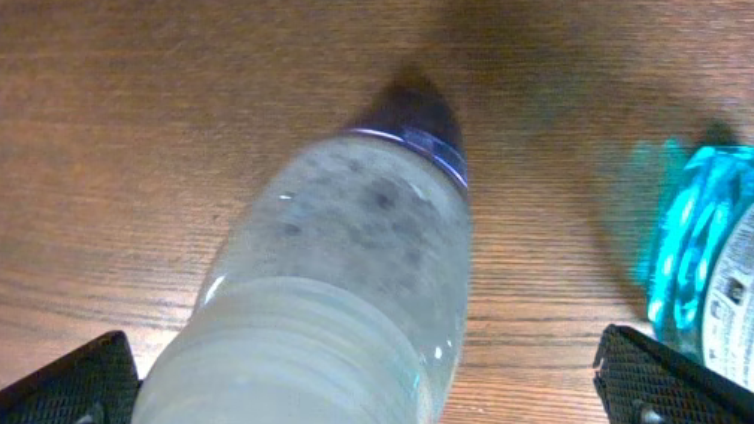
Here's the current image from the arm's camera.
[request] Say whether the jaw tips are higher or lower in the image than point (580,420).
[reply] higher
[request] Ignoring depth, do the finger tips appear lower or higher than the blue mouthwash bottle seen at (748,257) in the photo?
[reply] lower
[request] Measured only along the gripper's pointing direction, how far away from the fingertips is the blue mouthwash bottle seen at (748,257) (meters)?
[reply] 0.030m
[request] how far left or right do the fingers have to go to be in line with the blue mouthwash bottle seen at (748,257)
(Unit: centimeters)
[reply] right 9.6cm
